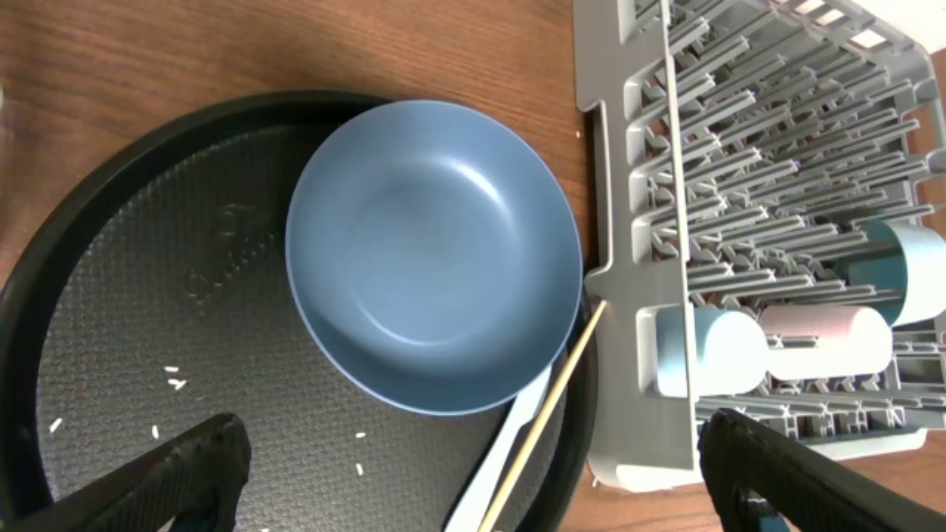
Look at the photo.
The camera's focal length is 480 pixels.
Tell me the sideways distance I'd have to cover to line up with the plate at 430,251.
Looks like 0.033 metres to the left.
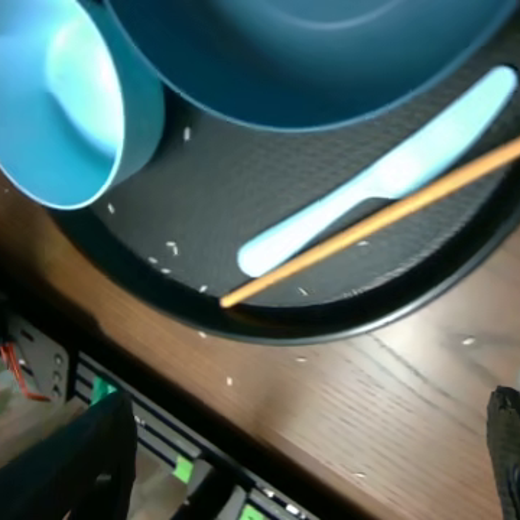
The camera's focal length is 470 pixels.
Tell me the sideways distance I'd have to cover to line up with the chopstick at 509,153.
Looks like 0.076 metres to the right.
